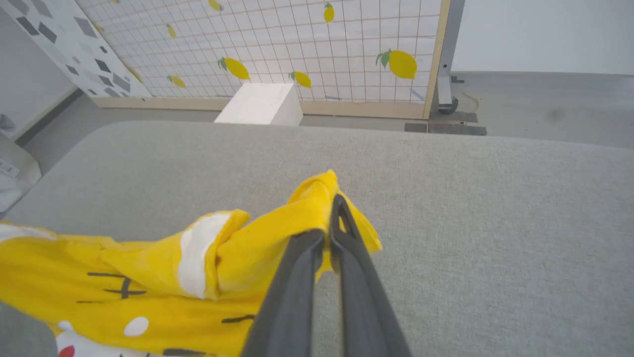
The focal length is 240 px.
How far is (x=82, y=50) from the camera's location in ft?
3.467

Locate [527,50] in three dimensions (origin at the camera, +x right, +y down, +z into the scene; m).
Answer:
(0.676, -0.407, 0.761)

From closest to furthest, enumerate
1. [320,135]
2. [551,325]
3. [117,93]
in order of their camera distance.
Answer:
[551,325] → [320,135] → [117,93]

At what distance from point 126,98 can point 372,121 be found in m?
1.296

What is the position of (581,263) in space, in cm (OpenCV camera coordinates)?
(23.1, 7.6, 20.2)

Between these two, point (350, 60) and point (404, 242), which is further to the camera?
point (350, 60)

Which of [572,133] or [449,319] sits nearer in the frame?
[449,319]

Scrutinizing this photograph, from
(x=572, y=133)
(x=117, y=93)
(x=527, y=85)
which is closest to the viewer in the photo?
(x=572, y=133)

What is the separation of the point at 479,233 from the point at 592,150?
0.198 m

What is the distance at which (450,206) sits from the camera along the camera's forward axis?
0.844ft

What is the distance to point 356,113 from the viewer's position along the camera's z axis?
0.921 meters

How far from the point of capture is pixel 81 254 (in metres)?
0.235

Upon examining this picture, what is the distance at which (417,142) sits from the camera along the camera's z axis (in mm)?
329

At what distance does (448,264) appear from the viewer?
0.723 ft

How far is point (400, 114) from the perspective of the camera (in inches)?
34.15

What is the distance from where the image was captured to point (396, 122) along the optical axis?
2.856ft

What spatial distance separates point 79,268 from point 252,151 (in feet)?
0.770

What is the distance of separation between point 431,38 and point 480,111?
1.113 ft

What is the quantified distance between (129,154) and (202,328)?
1.243 ft

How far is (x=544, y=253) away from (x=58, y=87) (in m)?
2.435

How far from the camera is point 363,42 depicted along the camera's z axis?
2.321ft

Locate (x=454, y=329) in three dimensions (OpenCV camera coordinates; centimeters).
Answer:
(10.9, 12.1, 19.0)

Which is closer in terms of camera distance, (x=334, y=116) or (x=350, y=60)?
(x=350, y=60)
